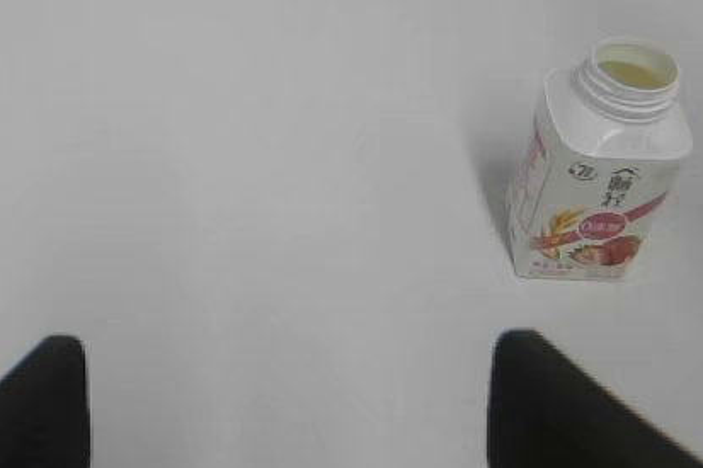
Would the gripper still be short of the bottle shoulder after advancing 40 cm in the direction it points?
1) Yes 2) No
2) No
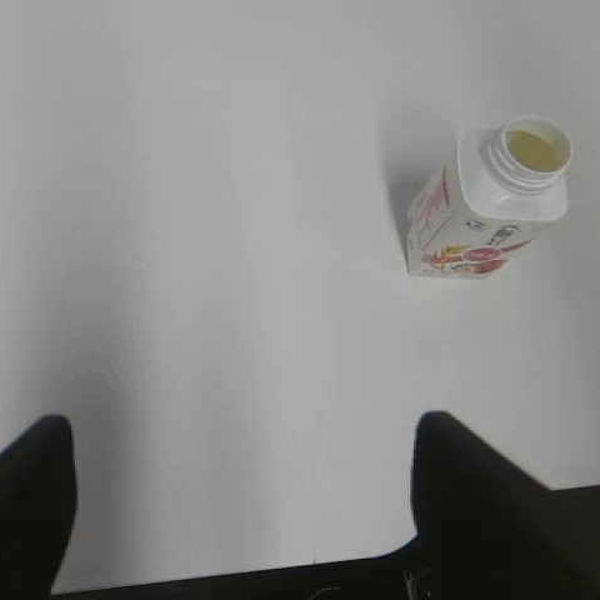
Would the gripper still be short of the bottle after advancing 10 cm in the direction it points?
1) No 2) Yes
2) Yes
